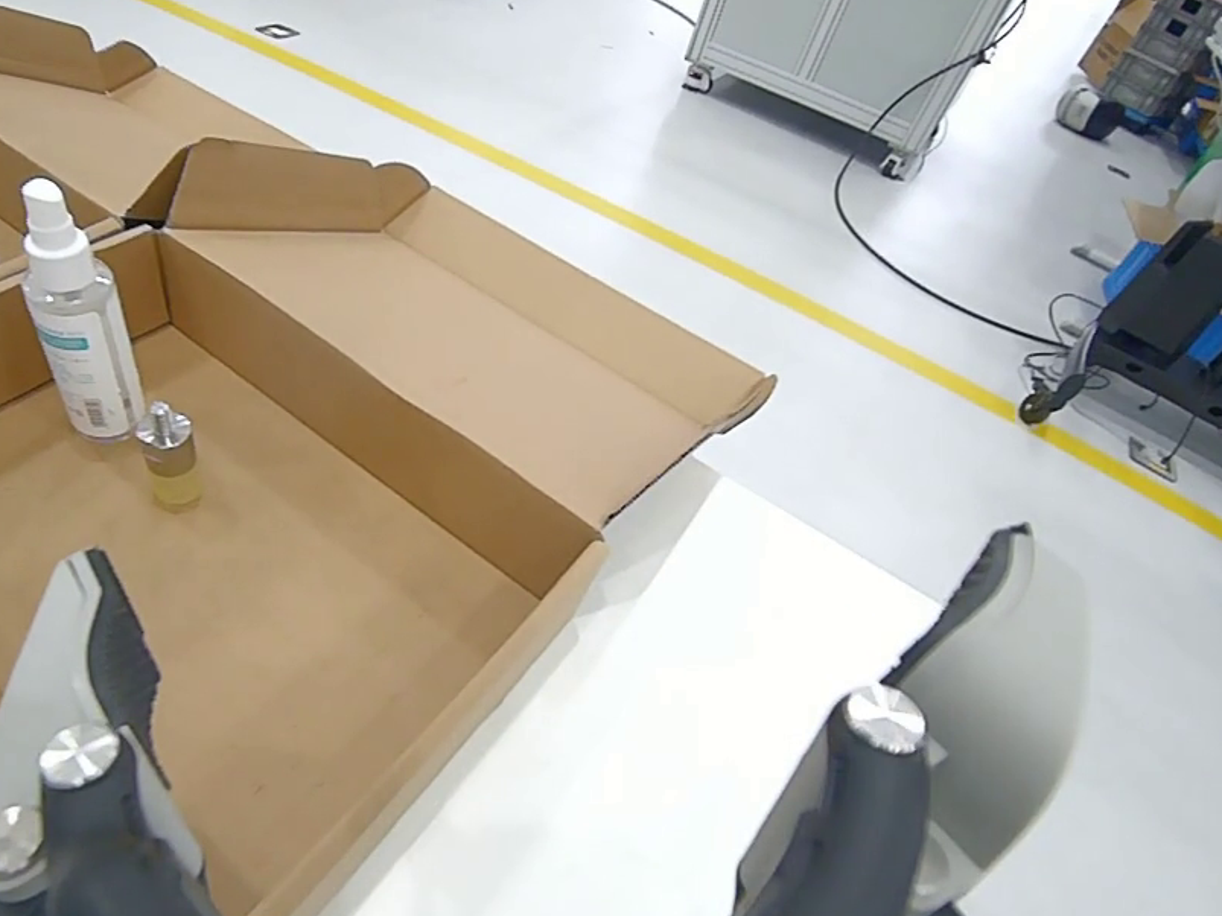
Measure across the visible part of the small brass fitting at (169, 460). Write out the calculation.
Actual span ~ 5.8 cm
Endpoints: (160, 401), (178, 509)
Span in the image = sqrt((178 - 160)**2 + (509 - 401)**2) = 109 px
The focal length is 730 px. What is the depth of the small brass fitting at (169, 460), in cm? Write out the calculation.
Distance = focal length * actual span / span in the image = 730 * 5.8 / 109 = 38.8 cm
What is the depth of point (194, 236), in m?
0.431
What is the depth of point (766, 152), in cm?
253.3
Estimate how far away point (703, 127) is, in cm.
259.6
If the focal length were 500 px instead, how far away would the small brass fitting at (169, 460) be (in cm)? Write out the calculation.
Distance = focal length * actual span / span in the image = 500 * 5.8 / 109 = 26.6 cm
